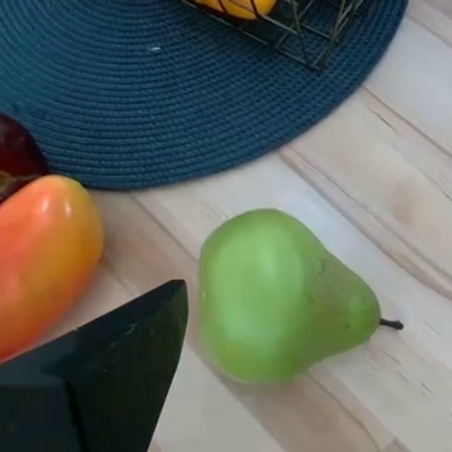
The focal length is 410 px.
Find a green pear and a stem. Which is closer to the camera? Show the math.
Green pear: pixel (288, 313), depth ≈ 15.6 cm
Stem: pixel (391, 324), depth ≈ 21.0 cm
Depths: 15.6 < 21.0
Closer: green pear
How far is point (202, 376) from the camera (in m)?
0.21
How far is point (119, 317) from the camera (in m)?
0.08
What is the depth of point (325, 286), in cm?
16.7
